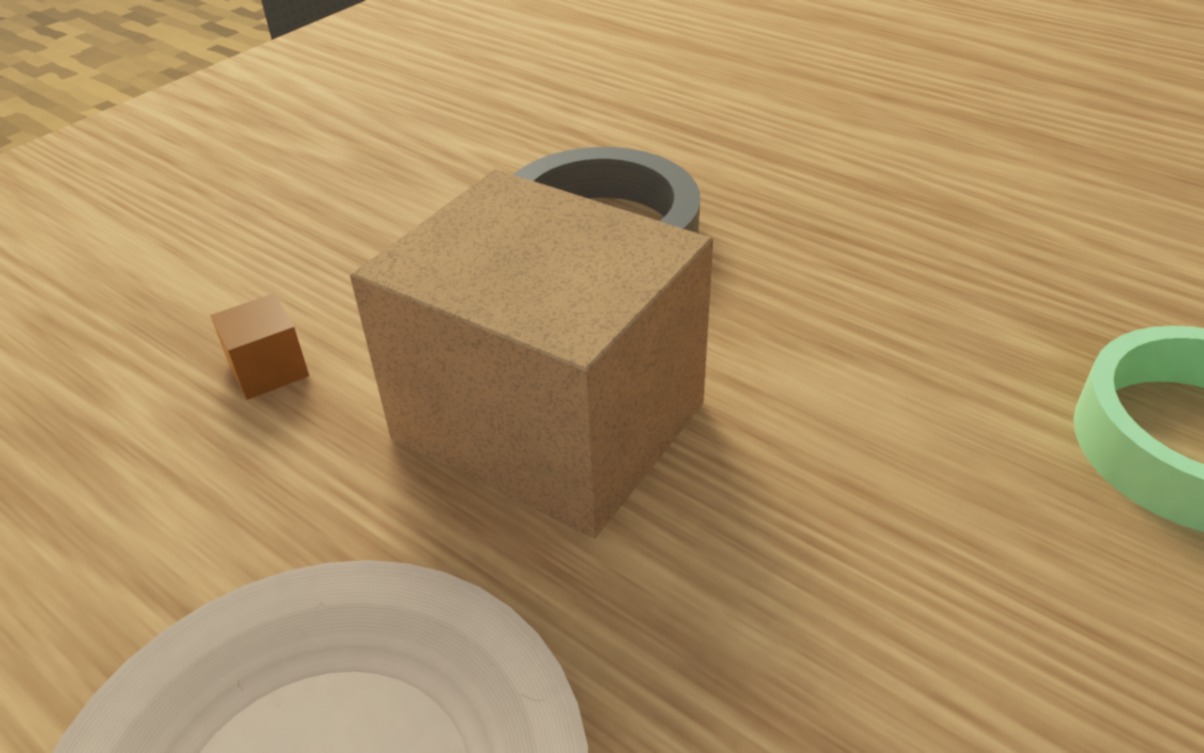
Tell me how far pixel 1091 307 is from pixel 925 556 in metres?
0.179

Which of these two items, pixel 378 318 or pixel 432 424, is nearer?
pixel 378 318

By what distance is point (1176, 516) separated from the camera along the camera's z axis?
0.348 m

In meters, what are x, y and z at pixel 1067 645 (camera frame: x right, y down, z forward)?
(0.152, 0.088, 0.314)

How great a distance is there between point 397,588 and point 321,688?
0.038 metres

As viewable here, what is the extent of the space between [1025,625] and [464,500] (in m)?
0.203

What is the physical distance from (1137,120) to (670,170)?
0.300m

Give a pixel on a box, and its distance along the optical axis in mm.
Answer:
(540, 343), 305 mm

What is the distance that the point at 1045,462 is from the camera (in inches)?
14.70

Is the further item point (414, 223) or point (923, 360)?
point (414, 223)

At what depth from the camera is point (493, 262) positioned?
13.36 inches

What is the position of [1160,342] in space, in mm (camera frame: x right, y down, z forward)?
(227, -14, 390)

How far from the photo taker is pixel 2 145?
2.204 meters

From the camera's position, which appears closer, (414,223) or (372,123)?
(414,223)

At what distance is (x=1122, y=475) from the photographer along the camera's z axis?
1.172ft

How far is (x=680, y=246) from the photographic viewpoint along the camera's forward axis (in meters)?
0.343

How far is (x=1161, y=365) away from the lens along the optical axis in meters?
0.399

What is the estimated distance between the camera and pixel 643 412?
1.143 feet
